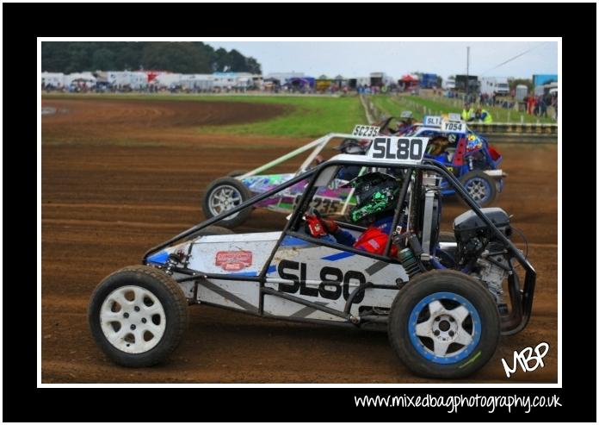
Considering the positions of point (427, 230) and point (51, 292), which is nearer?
point (427, 230)

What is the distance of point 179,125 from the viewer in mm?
31469

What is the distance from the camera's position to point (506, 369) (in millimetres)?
5621

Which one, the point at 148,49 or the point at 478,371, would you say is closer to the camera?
the point at 478,371

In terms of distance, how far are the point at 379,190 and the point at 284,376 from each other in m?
1.67

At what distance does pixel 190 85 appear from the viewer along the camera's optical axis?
54938 millimetres

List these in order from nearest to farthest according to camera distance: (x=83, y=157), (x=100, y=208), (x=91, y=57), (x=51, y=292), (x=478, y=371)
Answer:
(x=478, y=371) < (x=51, y=292) < (x=100, y=208) < (x=83, y=157) < (x=91, y=57)

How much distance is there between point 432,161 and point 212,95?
159 ft

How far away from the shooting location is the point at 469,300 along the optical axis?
17.0 ft

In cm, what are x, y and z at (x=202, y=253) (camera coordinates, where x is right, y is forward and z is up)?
(-78, 613, -33)

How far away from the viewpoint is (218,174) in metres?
16.4

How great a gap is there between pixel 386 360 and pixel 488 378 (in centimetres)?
76

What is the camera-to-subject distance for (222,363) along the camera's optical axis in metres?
5.71

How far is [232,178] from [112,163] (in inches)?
324

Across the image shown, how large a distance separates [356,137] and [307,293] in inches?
213

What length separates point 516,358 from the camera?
5.82 m

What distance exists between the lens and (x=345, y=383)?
5.31m

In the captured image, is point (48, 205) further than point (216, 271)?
Yes

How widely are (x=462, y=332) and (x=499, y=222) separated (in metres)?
1.11

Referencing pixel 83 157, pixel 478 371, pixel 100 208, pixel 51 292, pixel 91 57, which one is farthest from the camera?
pixel 91 57

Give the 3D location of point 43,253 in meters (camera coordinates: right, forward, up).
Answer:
(-3.00, 8.96, -0.48)

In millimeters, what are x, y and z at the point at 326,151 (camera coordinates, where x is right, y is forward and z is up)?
(772, 21750, 1739)

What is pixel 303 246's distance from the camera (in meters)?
5.82
